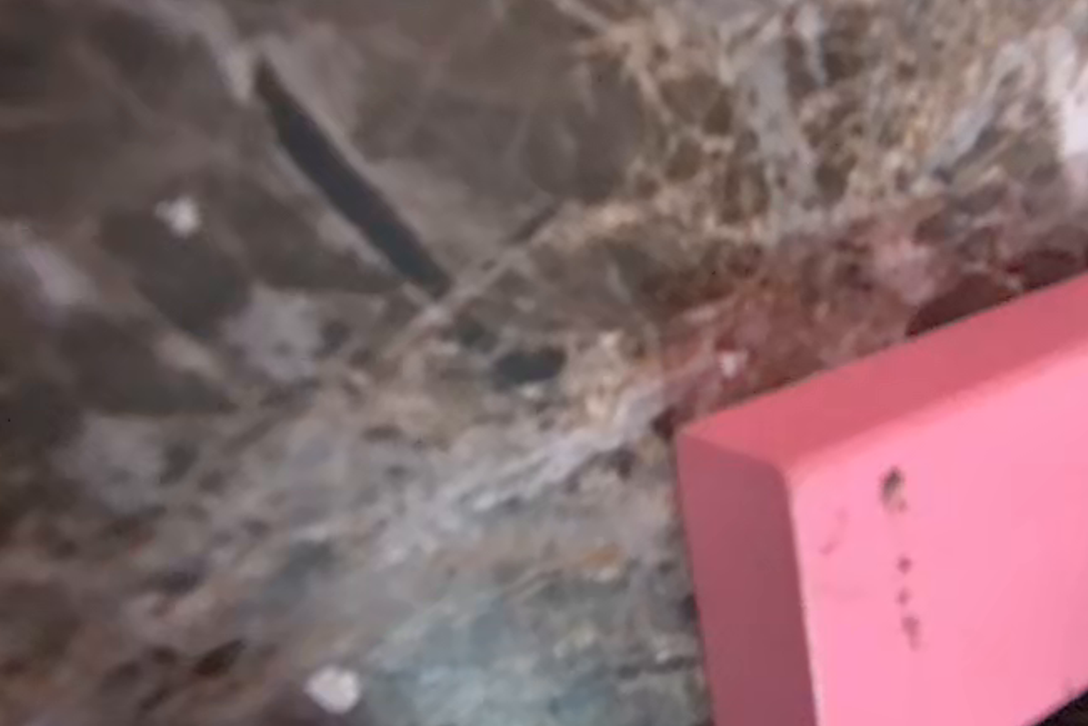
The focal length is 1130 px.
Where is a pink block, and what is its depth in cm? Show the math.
Position in the image: (983, 509)
Edges: (937, 331), (1077, 694)
Size in the image = √((1077 - 937)² + (694 - 331)²) = 389 px
True size ≈ 3.1 cm
Depth = focal length × true size / size in the image = 1130 × 3.1 / 389 = 9.0 cm
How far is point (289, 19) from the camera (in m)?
0.066
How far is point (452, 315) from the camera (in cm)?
7.4
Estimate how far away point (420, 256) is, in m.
0.072
